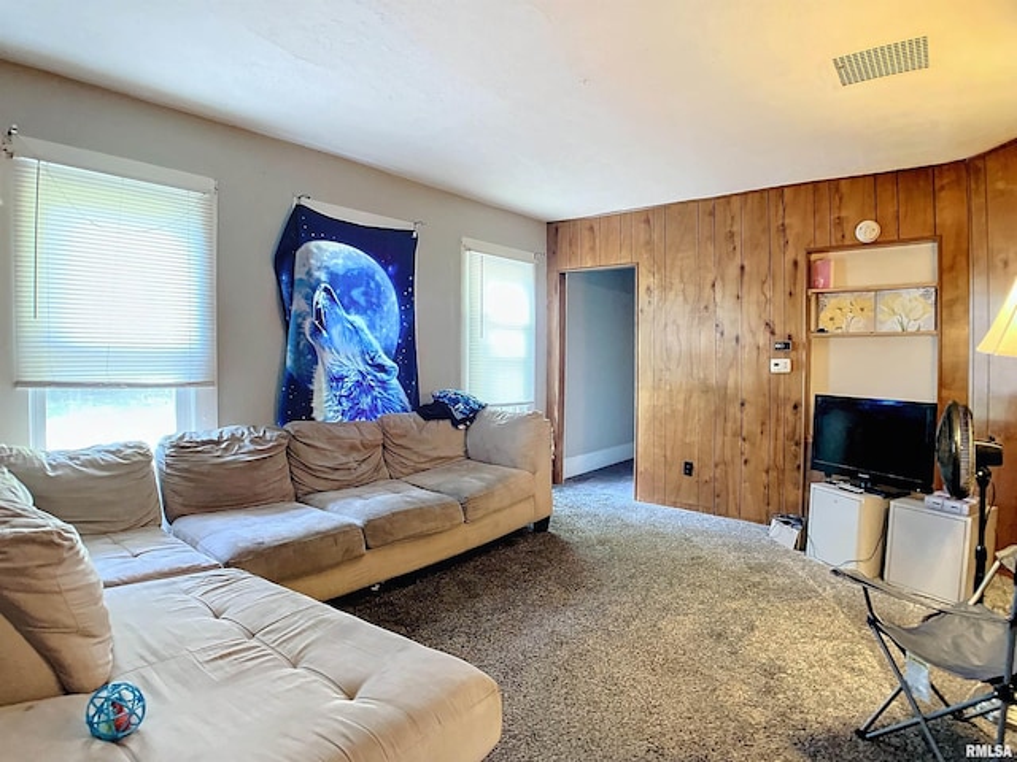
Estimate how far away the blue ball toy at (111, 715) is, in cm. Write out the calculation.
Edges: (85, 711), (146, 711)
Physical span: about 12.3 cm
Span in the image = 146 - 85 = 61 px
Focal length: about 580 px
Distance = focal length * physical span / span in the image = 580 * 12.3 / 61 = 117.0 cm
